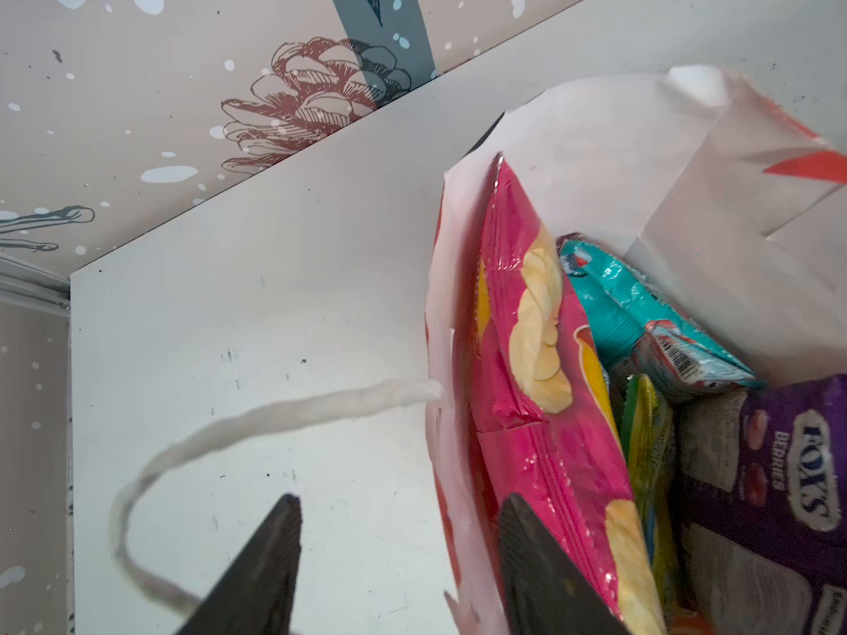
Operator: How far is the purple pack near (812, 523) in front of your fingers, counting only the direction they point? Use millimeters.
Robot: 36 millimeters
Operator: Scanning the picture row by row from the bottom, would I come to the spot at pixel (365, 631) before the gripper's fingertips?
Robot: Yes
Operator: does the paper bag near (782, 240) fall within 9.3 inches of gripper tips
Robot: Yes
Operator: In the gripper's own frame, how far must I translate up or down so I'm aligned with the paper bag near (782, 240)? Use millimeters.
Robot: Up: 39 millimeters
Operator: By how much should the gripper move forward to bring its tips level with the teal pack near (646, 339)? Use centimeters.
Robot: 13.9 centimeters
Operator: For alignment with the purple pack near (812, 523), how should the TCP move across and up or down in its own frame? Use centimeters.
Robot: Right: 17.0 centimeters, then down: 6.0 centimeters
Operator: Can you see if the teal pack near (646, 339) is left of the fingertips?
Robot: No
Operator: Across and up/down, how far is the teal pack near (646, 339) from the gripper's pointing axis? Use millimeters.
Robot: Right: 159 millimeters, then down: 43 millimeters
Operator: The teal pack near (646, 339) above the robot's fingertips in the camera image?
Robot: Yes
